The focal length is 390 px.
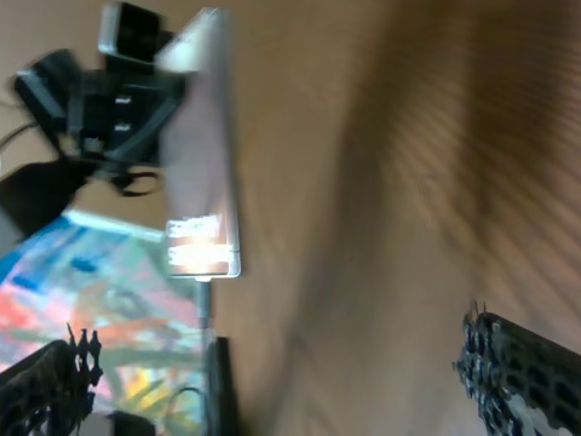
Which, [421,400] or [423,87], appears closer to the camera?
[421,400]

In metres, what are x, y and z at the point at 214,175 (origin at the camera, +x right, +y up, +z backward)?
(-0.047, 0.026, -0.237)

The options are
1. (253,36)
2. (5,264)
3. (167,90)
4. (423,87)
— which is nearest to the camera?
(167,90)

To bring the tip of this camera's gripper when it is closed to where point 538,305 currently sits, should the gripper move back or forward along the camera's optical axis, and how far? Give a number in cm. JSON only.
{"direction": "forward", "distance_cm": 12.4}

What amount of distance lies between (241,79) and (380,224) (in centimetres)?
53.8

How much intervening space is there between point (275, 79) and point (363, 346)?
1.949 ft

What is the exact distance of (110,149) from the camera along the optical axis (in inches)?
11.64

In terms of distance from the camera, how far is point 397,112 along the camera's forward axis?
37.9 cm

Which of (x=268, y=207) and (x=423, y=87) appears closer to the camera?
(x=423, y=87)

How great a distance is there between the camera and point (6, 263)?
2.932 ft

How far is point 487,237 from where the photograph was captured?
0.257 meters

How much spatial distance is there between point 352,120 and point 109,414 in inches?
17.24

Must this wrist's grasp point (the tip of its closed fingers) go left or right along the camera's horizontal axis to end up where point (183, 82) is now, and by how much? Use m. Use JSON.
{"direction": "left", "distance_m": 0.064}

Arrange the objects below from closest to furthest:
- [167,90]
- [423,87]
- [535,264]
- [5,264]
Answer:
1. [535,264]
2. [167,90]
3. [423,87]
4. [5,264]

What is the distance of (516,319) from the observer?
0.745 ft

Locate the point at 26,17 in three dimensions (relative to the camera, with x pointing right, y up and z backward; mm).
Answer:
(-466, 354, -648)

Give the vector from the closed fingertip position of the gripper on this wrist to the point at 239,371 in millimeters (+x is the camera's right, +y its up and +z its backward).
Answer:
(-68, -188, -471)

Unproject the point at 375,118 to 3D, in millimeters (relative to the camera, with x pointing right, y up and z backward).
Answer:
(86, 102, -409)

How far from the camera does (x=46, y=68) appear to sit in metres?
0.334

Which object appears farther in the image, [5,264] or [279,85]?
[5,264]

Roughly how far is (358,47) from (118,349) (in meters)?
1.050

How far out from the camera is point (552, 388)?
69 millimetres

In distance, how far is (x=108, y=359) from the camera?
3.716 ft

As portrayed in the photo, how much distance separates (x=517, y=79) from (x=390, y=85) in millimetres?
149

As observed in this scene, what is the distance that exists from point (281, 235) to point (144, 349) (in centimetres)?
80.7

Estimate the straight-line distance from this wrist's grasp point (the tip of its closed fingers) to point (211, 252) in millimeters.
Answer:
149

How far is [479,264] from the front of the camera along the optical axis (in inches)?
10.09
